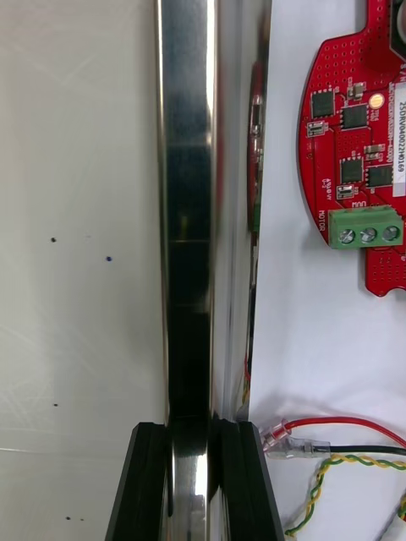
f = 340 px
Need depth of the surface at <291, 106> from the camera. Measure in inches. Round it.
7 inches or so.
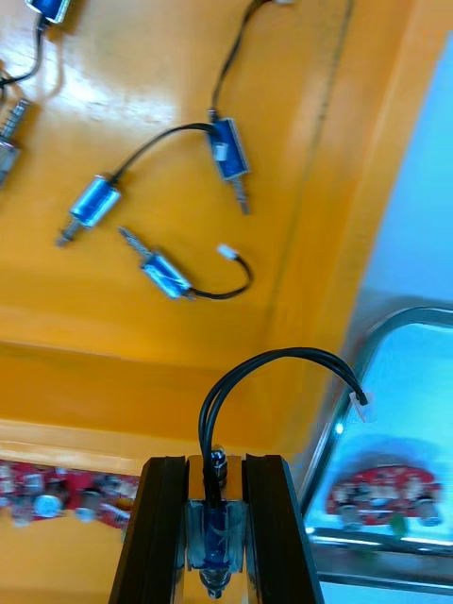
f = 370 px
Need depth of the surface at <429, 84> from the camera. Measure in inches. Round it.
6 inches or so.
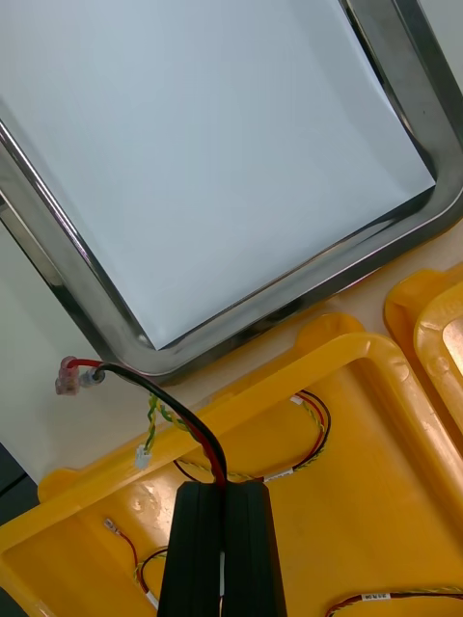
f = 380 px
Need depth of the surface at <216, 373> from the camera. Measure in inches. Round it.
11 inches or so.
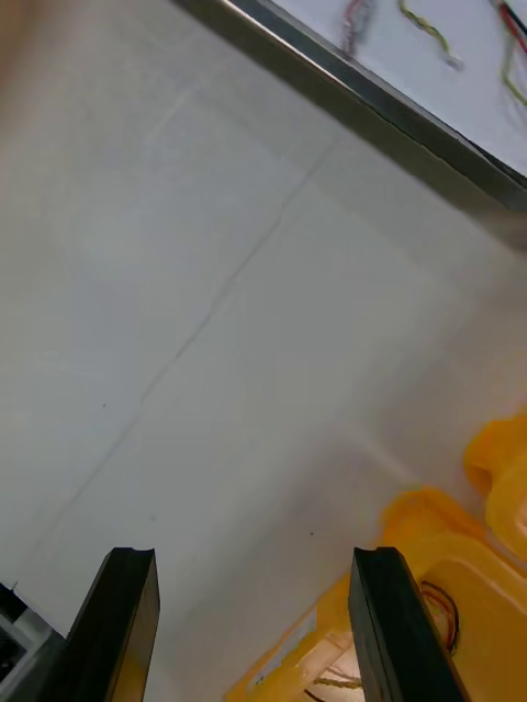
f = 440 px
Need depth of the surface at <418, 154> from the camera. Measure in inches. Round it.
10 inches or so.
